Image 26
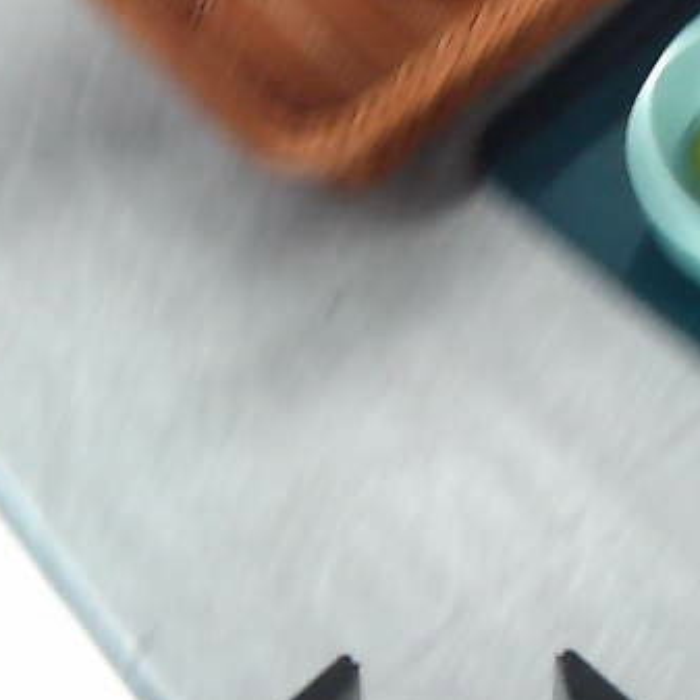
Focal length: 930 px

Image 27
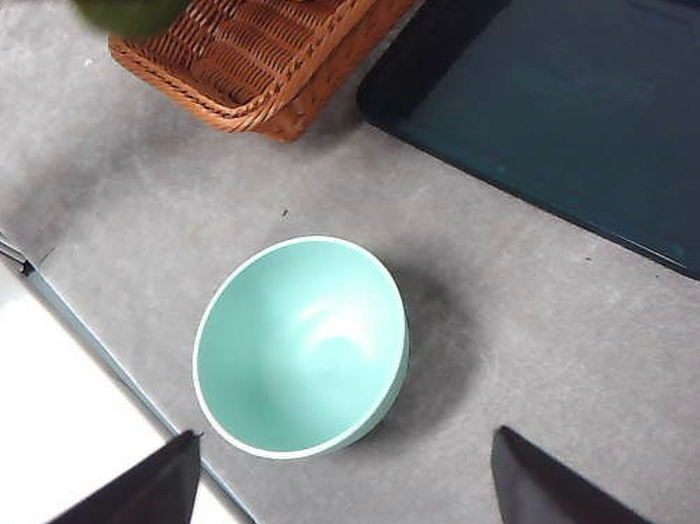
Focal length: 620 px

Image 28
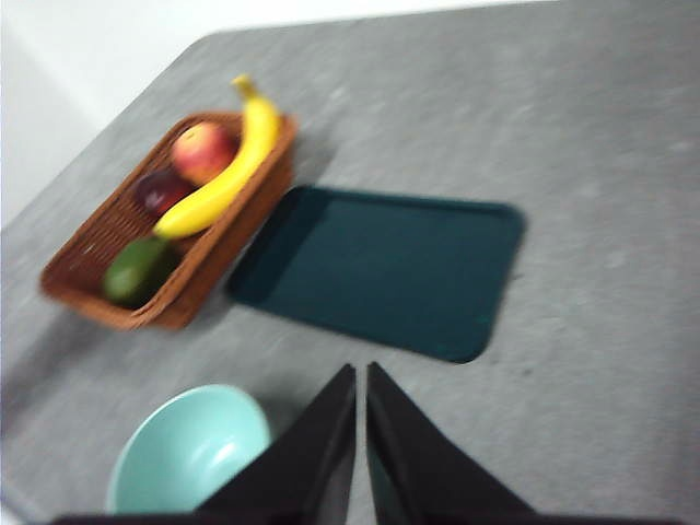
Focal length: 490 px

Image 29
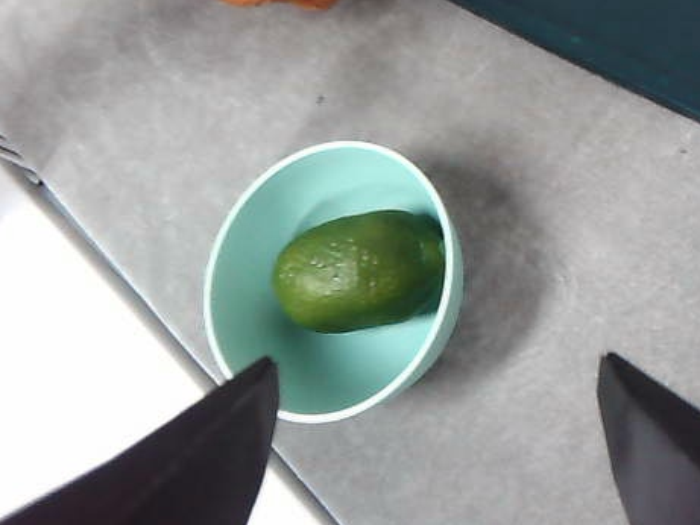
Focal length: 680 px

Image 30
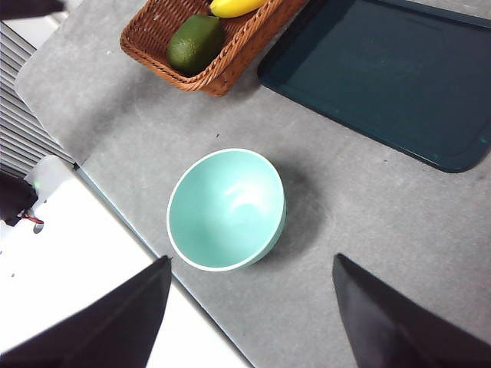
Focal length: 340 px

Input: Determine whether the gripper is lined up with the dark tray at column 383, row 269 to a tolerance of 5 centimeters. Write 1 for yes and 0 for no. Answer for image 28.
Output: 0
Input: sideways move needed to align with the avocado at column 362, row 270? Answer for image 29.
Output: 3.2 centimeters left
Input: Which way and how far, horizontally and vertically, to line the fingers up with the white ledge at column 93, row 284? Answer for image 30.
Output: 18.6 centimeters left, then 18.7 centimeters down
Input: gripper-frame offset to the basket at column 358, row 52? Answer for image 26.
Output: 4.4 centimeters left, then 9.1 centimeters up, then 37.0 centimeters forward
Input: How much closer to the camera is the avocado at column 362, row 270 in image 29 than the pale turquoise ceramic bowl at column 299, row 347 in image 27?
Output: 8.9 centimeters
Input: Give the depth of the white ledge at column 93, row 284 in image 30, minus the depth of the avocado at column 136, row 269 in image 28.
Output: -7.2 centimeters
